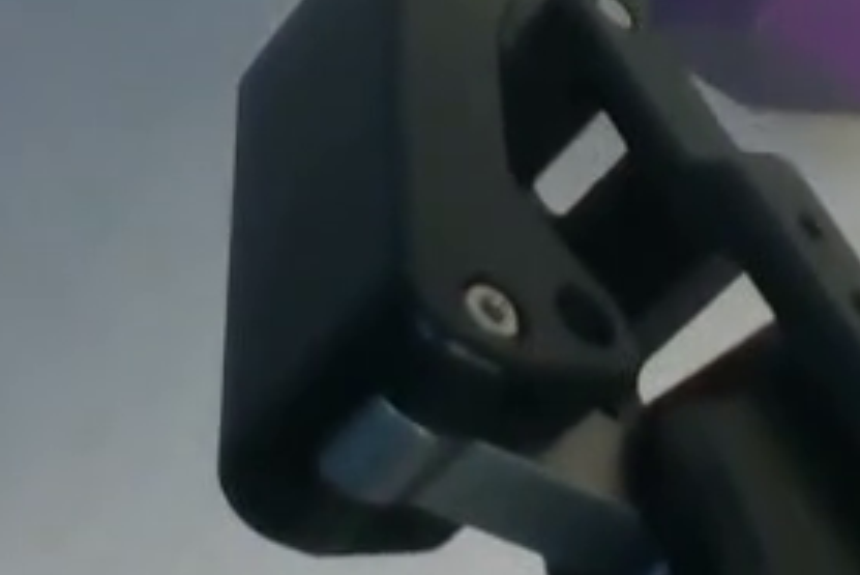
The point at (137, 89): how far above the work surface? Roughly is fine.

0.00 meters

